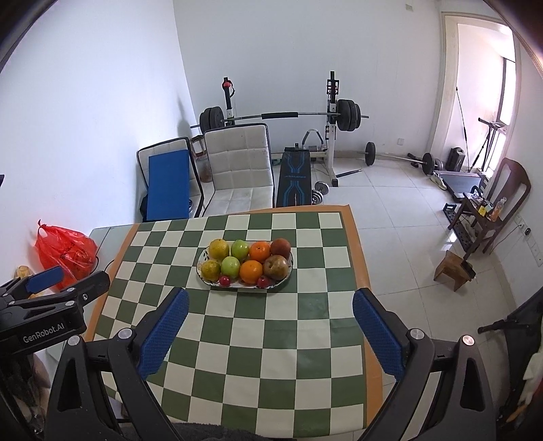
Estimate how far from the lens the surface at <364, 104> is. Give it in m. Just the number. 1.88
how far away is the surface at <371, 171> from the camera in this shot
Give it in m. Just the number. 2.18
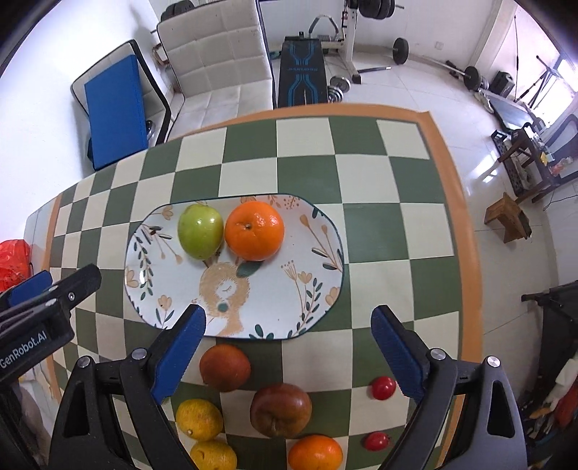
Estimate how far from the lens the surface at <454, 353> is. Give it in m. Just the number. 0.21
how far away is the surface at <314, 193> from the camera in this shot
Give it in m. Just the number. 0.28
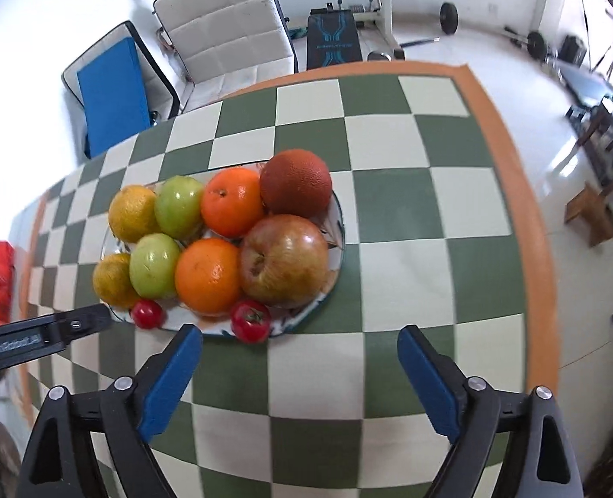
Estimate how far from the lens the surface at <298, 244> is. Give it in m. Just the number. 0.17
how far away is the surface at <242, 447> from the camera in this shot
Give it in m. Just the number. 0.19
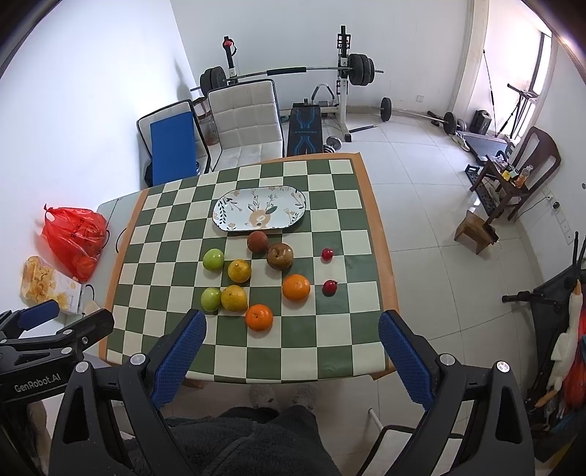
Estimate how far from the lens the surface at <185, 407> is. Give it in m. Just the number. 0.95
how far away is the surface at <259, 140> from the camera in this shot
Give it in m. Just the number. 1.29
